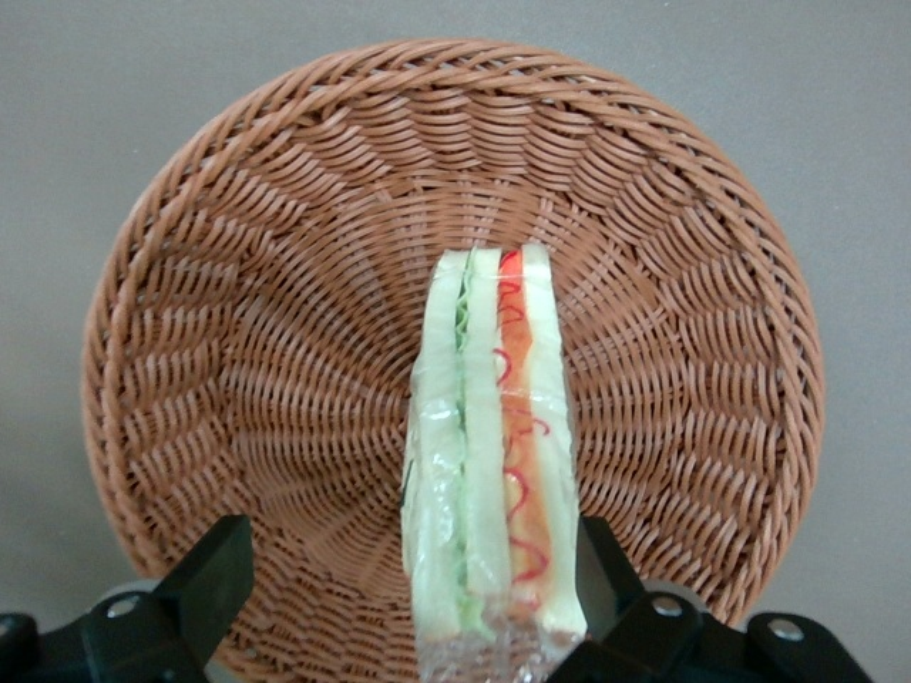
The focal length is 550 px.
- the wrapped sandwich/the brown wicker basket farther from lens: The brown wicker basket.
